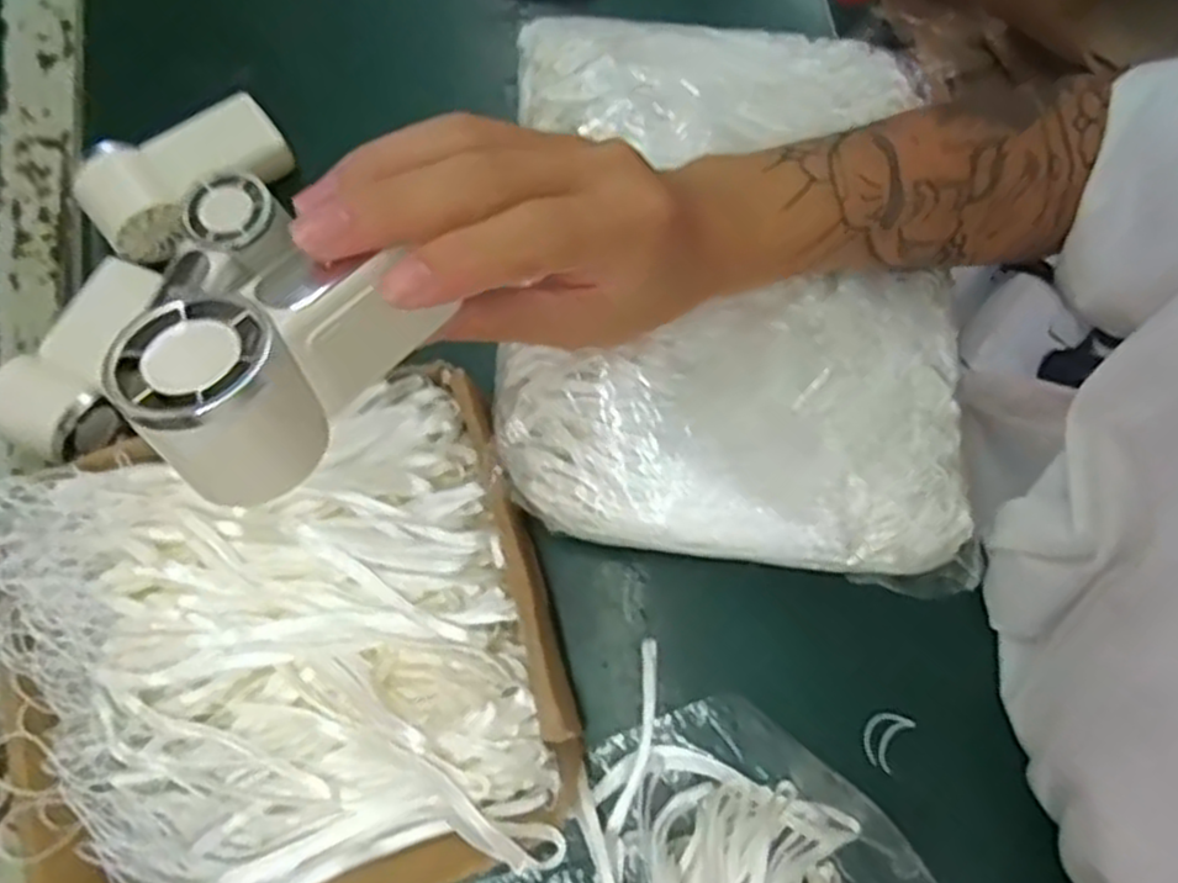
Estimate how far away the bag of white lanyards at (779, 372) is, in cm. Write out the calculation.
Edge pixels: (743, 29), (743, 562)
Real size ~ 24.1 cm
Size in the image = 562 - 29 = 533 px
Focal length ~ 890 px
Depth = focal length * real size / size in the image = 890 * 24.1 / 533 = 40.2 cm
